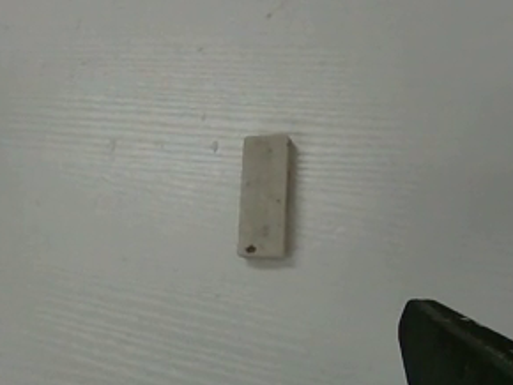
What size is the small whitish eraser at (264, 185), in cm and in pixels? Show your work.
Actual size ~ 5.5 cm
Endpoints: (262, 257), (267, 134)
Size in pixels = sqrt((267 - 262)**2 + (257 - 134)**2) = 123 px
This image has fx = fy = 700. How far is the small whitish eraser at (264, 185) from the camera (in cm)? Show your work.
Depth = focal length * actual size / size in pixels = 700 * 5.5 / 123 = 31.3 cm
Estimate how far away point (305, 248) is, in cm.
29.8
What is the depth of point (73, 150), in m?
0.347
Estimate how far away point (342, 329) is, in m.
0.286
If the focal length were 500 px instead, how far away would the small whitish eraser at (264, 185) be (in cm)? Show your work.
Depth = focal length * actual size / size in pixels = 500 * 5.5 / 123 = 22.4 cm
